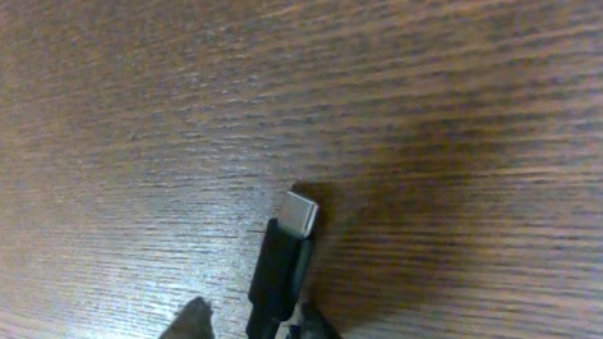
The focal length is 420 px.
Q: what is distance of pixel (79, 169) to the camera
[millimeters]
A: 124
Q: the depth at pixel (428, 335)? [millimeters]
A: 88
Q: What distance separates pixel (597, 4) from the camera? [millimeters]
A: 59
